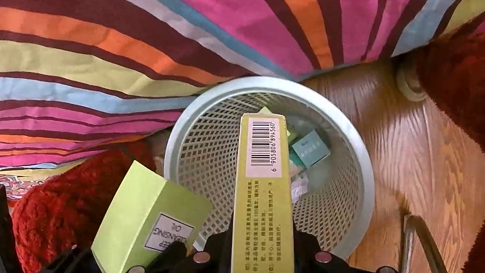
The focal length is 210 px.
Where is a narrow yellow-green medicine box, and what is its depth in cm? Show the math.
Location: (263, 199)
Opposite edges: (234, 201), (291, 200)
Span in the image = √((291 - 234)² + (201 - 200)²) = 57 px
Physical span ≈ 2.3 cm
Distance from the camera = focal length × physical span / span in the image = 210 × 2.3 / 57 = 8.5 cm
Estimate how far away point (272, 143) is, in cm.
10.3
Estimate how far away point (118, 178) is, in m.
0.300
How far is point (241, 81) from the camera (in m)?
0.198
